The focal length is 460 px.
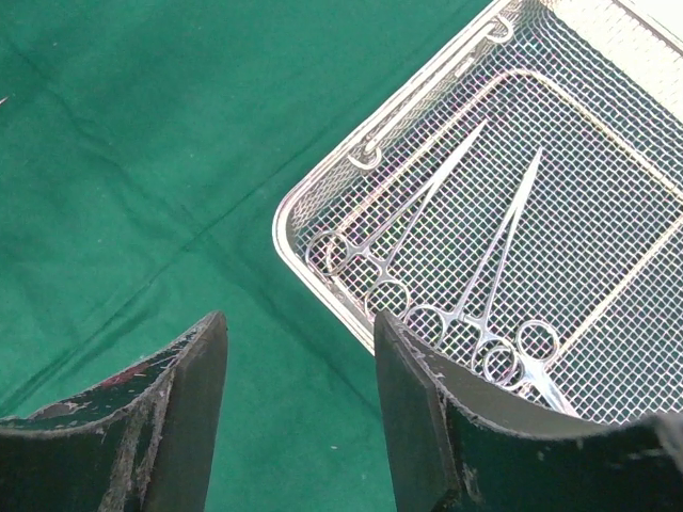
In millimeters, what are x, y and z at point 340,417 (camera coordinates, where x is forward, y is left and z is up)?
(286, 1, -100)

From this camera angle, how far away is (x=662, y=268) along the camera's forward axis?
31.8 centimetres

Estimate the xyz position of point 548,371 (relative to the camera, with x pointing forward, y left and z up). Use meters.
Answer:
(0.298, -0.130, -0.073)

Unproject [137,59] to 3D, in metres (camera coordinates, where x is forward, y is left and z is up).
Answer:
(0.326, 0.149, 0.144)

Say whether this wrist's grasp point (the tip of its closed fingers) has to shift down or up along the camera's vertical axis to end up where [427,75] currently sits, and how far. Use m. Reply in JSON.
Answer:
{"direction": "up", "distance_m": 0.121}

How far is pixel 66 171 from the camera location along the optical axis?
307 mm

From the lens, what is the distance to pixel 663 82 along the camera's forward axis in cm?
30.2

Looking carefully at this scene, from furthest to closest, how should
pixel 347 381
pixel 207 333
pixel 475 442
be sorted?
pixel 347 381
pixel 207 333
pixel 475 442

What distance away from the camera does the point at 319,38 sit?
33.7cm

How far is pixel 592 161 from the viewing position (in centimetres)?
32.7

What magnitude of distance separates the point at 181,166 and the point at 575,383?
0.963 ft

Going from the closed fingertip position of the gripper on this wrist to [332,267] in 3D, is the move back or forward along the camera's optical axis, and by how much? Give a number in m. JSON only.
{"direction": "forward", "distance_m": 0.152}

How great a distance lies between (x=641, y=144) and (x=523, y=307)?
0.482 feet

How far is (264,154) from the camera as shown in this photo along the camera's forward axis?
317 millimetres

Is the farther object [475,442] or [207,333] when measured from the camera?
[207,333]

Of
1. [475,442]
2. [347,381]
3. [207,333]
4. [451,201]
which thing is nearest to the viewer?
[475,442]

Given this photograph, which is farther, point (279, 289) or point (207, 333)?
point (279, 289)

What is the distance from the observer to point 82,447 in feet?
0.167

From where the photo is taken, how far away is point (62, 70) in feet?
1.053

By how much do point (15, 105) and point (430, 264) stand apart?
1.025ft

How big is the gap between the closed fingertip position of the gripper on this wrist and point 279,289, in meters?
0.153

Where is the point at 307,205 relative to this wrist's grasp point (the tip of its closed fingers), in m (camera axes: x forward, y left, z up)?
(0.121, 0.007, 0.051)

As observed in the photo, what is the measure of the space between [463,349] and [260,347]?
0.128 metres

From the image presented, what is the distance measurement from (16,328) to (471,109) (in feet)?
1.121

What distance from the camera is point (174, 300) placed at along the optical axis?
29.4 centimetres

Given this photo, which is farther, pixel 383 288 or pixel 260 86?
pixel 260 86

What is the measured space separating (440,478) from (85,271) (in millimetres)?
288
